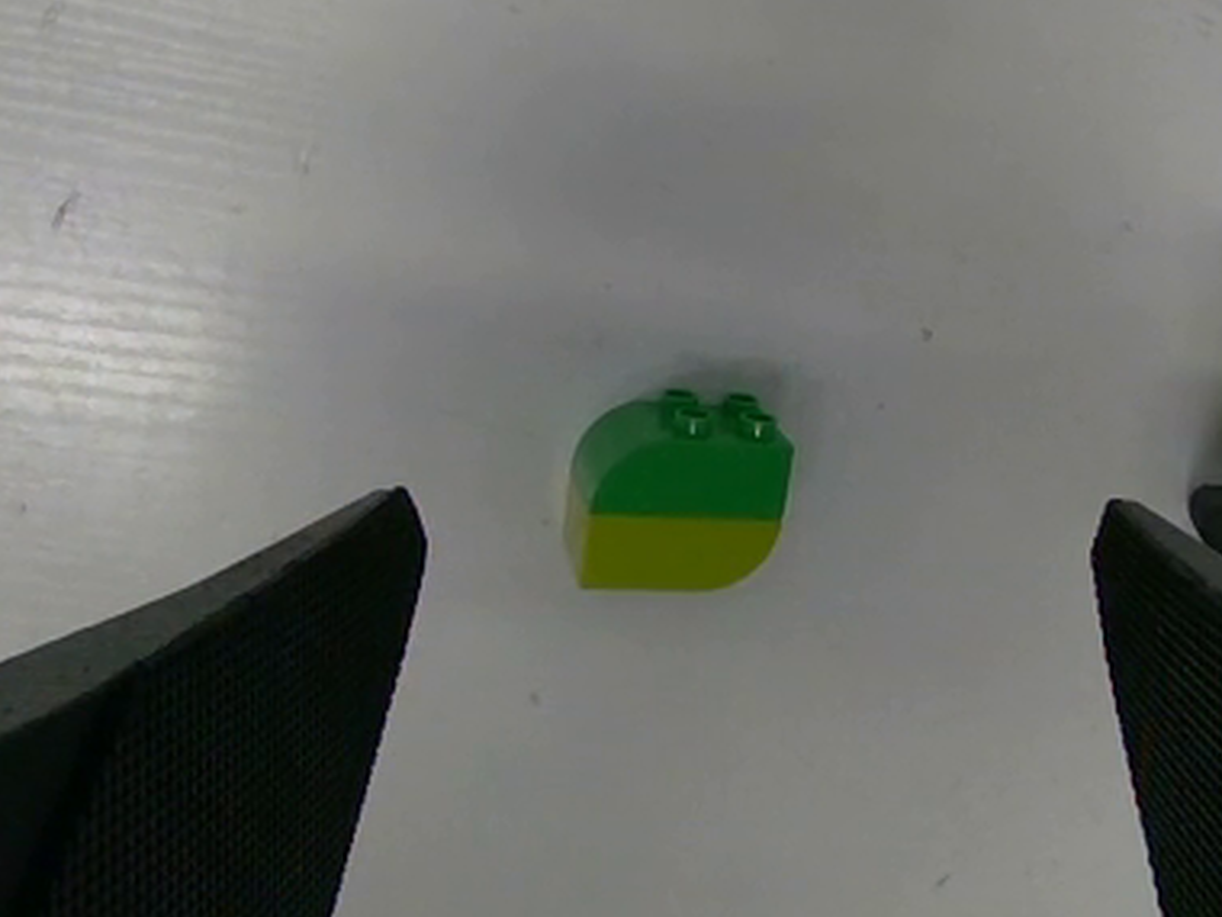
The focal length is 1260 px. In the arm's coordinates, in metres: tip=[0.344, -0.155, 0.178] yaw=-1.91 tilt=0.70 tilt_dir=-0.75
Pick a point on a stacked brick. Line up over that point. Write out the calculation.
Stacked brick: pixel (680, 490)
Spot straight below the gripper: (566, 273)
Offset right in the picture: about 0.020 m
Offset up in the picture: about -0.048 m
Picture right, in the arm's axes = (cos(yaw), sin(yaw)) = (cos(-1.91), sin(-1.91)) = (-0.333, -0.943)
Picture up, in the arm's axes = (-sin(yaw), cos(yaw)) = (0.943, -0.333)
Move = offset right * picture right + offset up * picture up = 0.020 * (-0.333, -0.943) + (-0.048) * (0.943, -0.333) = (-0.052, -0.003) m
Target = tip + move = (0.344, -0.155) + (-0.052, -0.003) = (0.292, -0.158) m
Distance to move = sqrt((-0.052)^2 + (-0.003)^2) = 0.052 m
Lined up already (within 0.02 m)? 0.052 >= 0.02, so no
